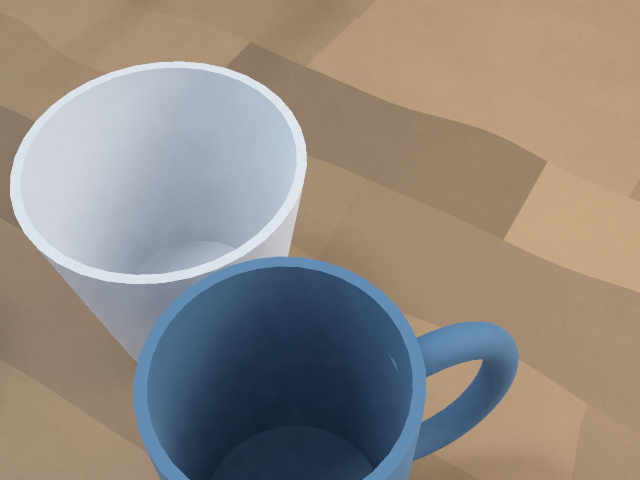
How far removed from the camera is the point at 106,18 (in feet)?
1.347

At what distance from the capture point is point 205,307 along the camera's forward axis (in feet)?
0.658

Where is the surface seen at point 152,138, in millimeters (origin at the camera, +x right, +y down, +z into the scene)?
(-59, -36, 285)

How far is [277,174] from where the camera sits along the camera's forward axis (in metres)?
0.271

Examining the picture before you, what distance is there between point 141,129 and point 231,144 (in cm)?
3.1

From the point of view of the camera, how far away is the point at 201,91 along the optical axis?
27.3 cm

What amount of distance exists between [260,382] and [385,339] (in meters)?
0.060

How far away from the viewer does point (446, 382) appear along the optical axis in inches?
11.42

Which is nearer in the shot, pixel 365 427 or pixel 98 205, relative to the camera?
pixel 365 427

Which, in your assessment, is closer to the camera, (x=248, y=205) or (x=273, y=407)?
(x=273, y=407)

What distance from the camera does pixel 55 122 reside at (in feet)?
0.842

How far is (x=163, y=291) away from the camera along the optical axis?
222mm

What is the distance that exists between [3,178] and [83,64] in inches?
2.96

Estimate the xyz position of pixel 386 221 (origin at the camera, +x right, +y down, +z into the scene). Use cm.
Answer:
(2.7, -0.8, 33.3)

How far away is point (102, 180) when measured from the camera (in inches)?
11.14

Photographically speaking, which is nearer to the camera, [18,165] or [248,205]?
[18,165]

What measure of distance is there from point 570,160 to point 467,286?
0.083m
